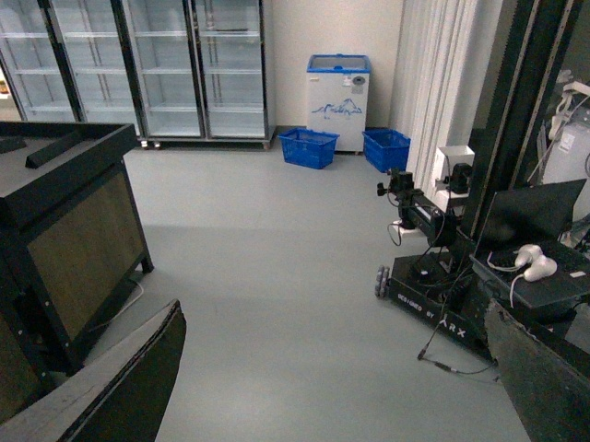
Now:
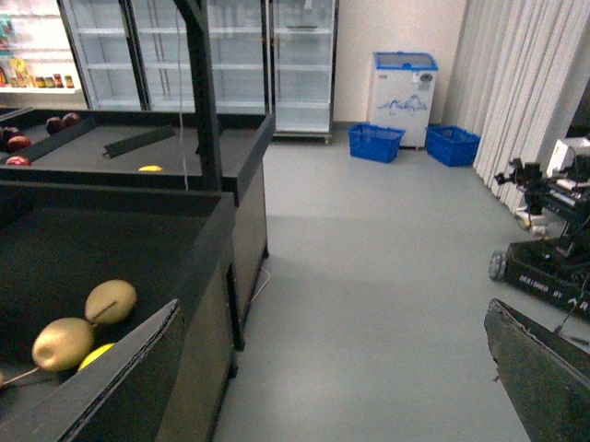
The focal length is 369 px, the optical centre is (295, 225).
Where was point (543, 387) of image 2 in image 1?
on the gripper
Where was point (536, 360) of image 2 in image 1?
on the gripper
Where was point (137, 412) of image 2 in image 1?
on the gripper
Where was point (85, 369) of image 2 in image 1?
on the gripper
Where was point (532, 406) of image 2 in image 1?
on the gripper
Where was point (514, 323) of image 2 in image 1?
on the gripper
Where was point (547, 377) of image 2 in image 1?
on the gripper
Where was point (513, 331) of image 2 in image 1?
on the gripper
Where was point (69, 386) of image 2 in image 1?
on the gripper
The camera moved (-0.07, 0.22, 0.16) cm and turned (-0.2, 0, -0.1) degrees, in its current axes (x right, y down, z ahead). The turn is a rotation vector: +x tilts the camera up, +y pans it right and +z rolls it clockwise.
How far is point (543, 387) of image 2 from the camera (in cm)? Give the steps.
In image 1: it moves with the camera, so can't triangulate
Depth ≈ 7.9 cm
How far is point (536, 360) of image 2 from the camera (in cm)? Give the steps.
In image 1: it moves with the camera, so can't triangulate
Depth ≈ 8.1 cm
